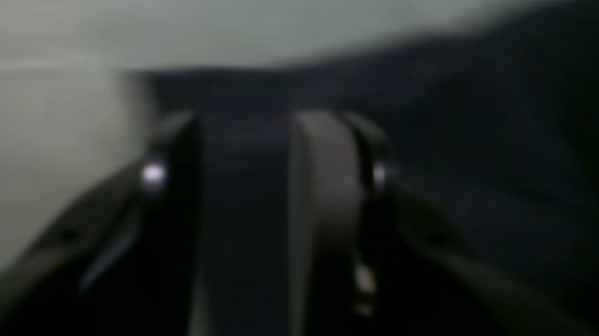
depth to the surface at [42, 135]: 21cm
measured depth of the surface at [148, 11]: 23cm
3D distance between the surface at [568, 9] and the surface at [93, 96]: 20cm
